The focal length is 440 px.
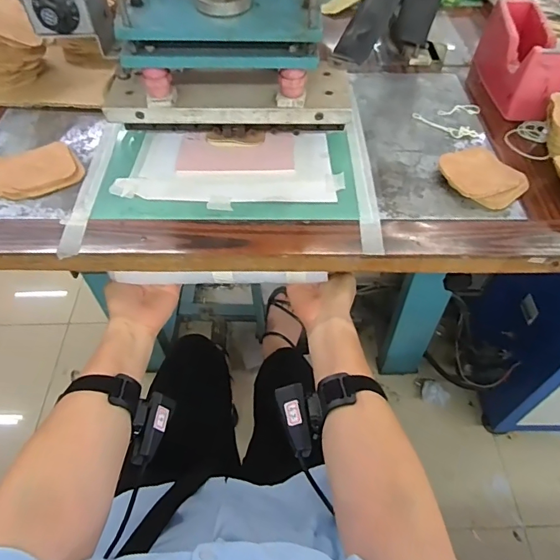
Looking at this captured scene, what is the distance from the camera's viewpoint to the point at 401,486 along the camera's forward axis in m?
0.343

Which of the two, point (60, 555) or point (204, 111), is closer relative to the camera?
point (60, 555)

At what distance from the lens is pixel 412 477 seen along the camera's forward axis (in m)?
0.346

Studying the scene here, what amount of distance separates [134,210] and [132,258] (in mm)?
66

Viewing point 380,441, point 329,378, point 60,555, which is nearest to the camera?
point 60,555

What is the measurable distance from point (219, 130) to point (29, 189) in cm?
25.1

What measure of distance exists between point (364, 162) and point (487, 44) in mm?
335

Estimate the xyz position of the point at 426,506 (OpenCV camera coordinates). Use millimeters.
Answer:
(113, 175, 330)

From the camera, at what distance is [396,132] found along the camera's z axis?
0.631 m

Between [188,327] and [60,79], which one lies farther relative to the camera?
[188,327]

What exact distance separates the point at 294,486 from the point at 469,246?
34.2 centimetres

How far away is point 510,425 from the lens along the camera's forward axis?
105.2cm

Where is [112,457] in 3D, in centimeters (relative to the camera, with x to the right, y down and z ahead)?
(-14.9, 15.8, 38.1)

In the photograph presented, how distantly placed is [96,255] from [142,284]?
0.071 metres

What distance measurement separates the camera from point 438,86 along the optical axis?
0.715 meters

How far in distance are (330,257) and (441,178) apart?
7.72 inches

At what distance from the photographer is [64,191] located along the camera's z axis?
54.5 cm

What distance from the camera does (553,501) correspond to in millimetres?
1056

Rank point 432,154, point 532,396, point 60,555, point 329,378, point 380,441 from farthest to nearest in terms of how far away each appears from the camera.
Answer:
point 532,396 → point 432,154 → point 329,378 → point 380,441 → point 60,555

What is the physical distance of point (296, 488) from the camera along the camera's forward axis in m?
0.498

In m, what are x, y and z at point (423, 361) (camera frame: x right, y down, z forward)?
(0.402, 0.229, 1.213)

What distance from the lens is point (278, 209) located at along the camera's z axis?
0.530 meters

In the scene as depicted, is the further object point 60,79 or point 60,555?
point 60,79
